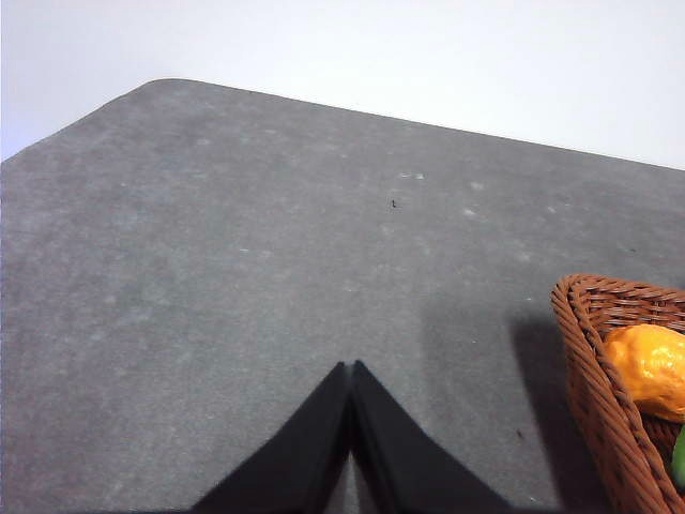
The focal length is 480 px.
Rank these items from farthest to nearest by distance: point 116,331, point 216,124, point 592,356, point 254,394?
1. point 216,124
2. point 116,331
3. point 254,394
4. point 592,356

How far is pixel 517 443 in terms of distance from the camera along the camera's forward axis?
26.6cm

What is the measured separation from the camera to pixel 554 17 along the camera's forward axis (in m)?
0.645

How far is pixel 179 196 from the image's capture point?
43.2cm

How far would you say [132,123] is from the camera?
1.826 ft

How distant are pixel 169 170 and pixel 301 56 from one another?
31.7 centimetres

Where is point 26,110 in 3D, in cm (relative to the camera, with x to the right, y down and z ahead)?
(-50.3, -22.2, 74.3)

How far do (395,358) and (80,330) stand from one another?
187mm

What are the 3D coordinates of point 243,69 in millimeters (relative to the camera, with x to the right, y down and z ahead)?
(-163, -271, 707)

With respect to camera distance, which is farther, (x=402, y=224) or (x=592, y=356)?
(x=402, y=224)

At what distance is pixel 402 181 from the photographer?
541mm

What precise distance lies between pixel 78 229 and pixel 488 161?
0.485 meters

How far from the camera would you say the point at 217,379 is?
26.9 centimetres

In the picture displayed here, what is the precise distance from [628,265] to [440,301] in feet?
0.715

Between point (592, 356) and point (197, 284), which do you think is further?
point (197, 284)

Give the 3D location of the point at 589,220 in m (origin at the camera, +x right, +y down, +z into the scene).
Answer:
(0.254, -0.040, 0.532)

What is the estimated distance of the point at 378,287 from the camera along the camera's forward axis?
0.367 meters

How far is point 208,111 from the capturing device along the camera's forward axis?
63.1cm

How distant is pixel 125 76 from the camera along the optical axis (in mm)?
719

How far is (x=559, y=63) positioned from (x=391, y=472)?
0.724 metres

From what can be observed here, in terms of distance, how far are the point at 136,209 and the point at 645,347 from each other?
0.373 metres

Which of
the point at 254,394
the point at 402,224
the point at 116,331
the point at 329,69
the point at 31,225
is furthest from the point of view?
the point at 329,69

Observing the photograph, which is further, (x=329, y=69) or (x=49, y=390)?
(x=329, y=69)
